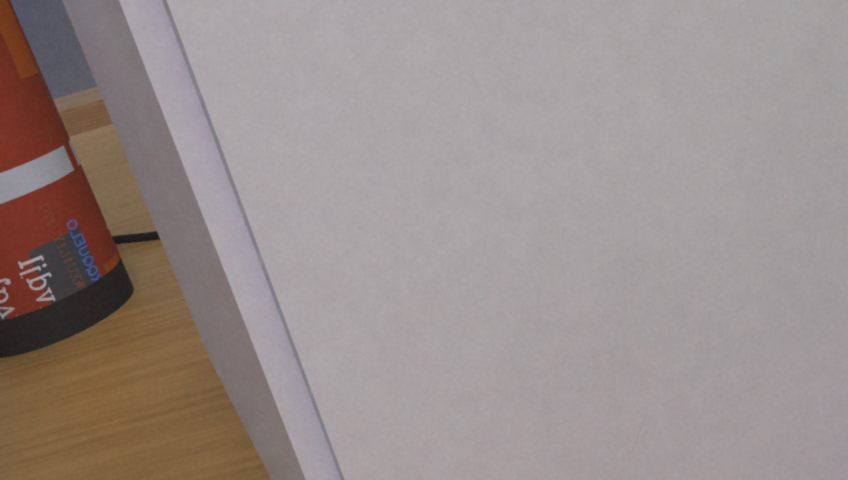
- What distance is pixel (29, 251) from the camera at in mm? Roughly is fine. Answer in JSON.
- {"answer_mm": 323}
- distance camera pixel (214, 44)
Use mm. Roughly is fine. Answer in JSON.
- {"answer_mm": 92}
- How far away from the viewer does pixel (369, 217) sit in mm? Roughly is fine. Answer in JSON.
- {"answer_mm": 103}
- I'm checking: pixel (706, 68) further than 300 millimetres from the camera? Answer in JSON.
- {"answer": false}
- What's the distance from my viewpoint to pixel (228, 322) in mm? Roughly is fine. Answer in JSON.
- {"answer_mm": 129}
